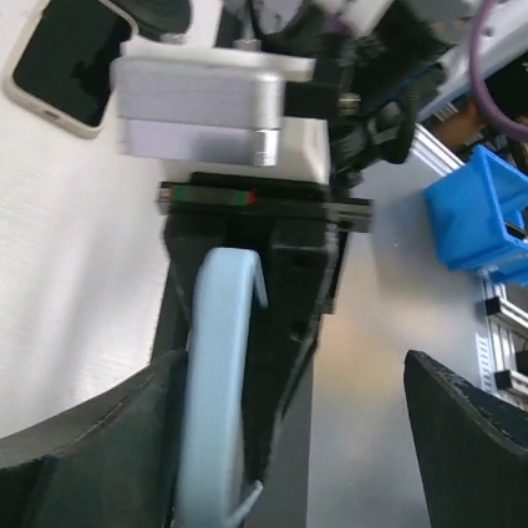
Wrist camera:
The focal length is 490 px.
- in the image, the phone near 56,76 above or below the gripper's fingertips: Above
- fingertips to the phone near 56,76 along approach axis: 31cm
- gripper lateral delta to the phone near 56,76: Left 20cm
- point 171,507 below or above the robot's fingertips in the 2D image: Below
